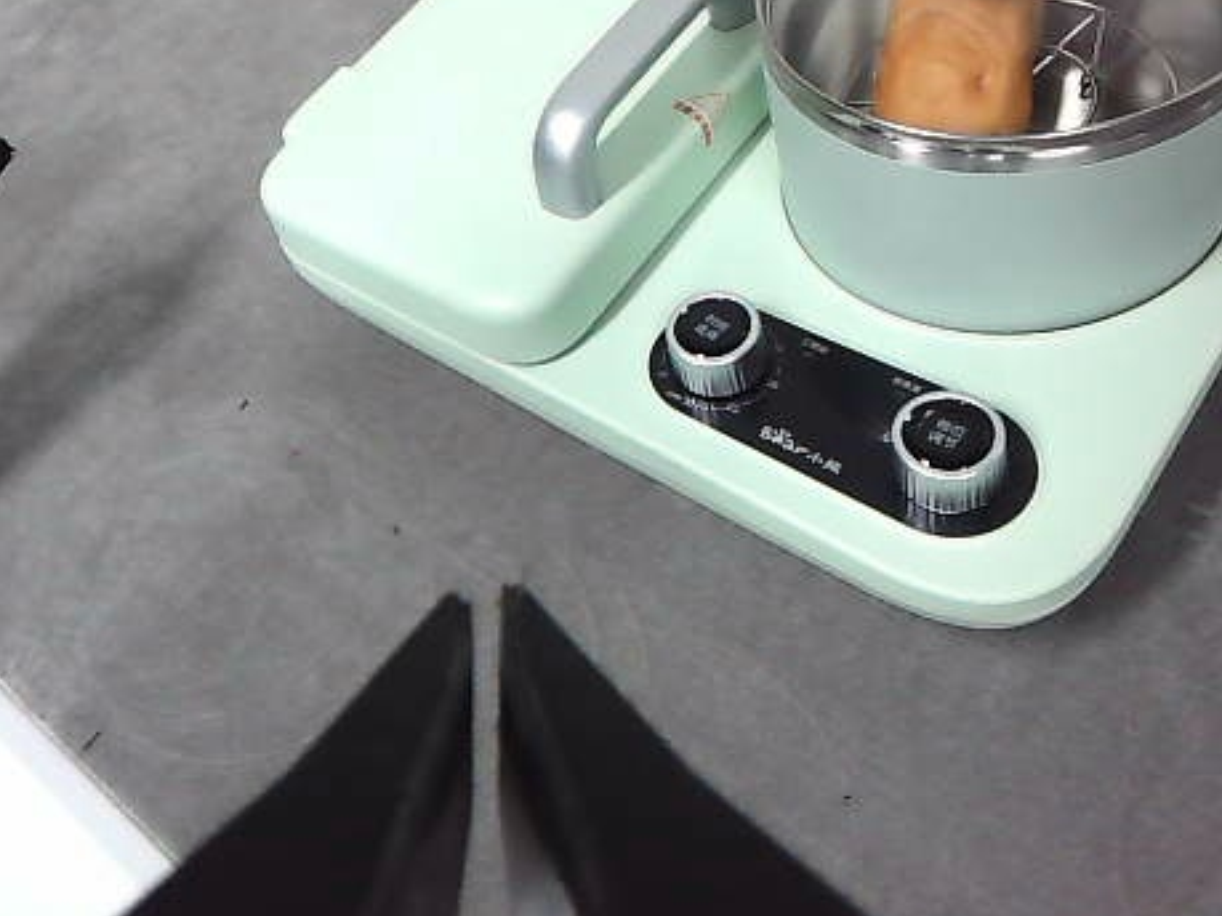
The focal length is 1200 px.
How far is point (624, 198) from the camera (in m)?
0.445
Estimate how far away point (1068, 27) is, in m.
0.420
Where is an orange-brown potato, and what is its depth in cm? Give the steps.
Location: (957, 54)
Opposite edges: (888, 29), (1031, 58)
Apparent size = √((1031 − 888)² + (58 − 29)²) = 146 px
Real size ≈ 4.4 cm
Distance = focal length × real size / apparent size = 1200 × 4.4 / 146 = 36.2 cm
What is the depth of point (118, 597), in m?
0.509
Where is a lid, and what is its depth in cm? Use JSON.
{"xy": [400, 201], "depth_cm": 47.7}
